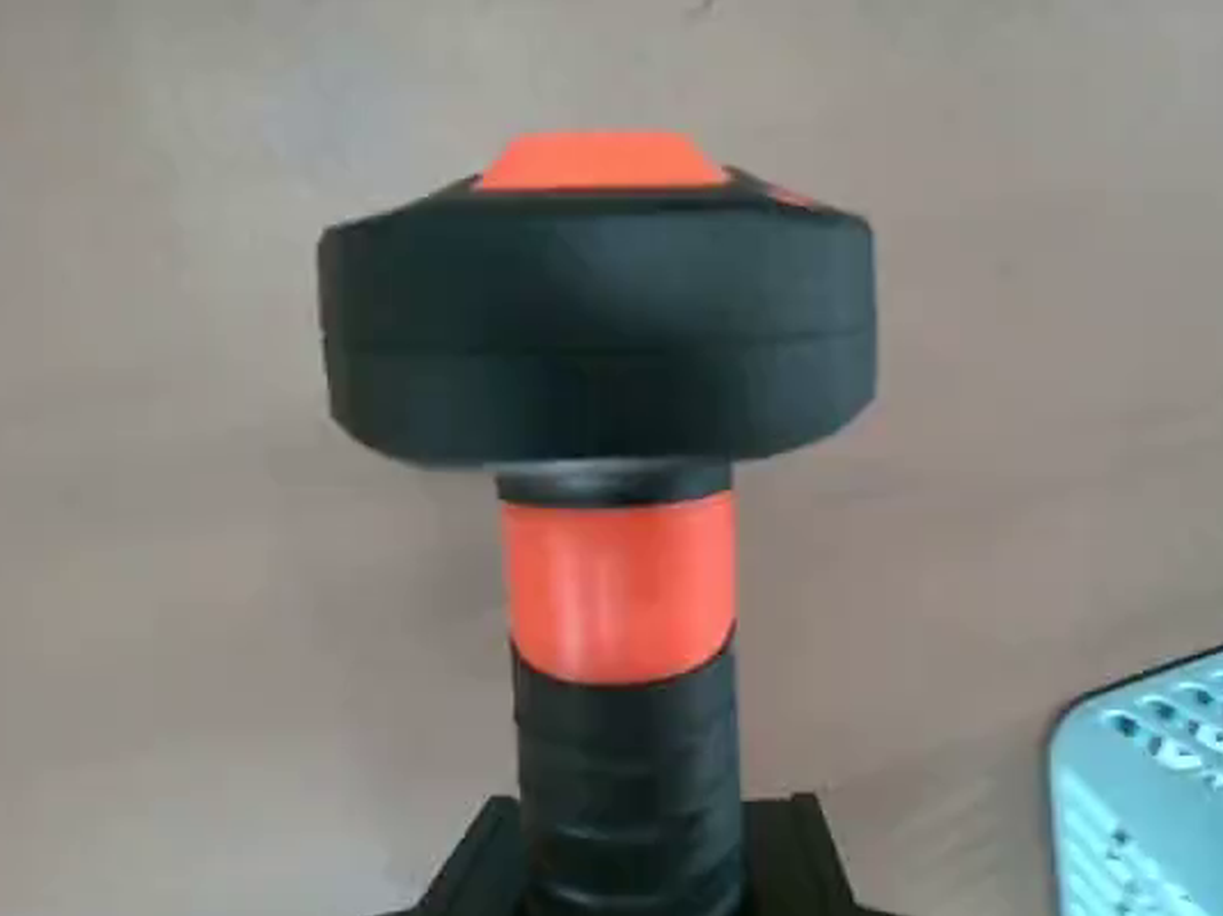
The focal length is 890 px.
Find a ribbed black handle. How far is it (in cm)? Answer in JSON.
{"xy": [628, 768], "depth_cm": 9.8}
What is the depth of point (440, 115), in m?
0.288
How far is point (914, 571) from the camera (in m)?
0.379
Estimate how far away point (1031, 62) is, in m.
0.326
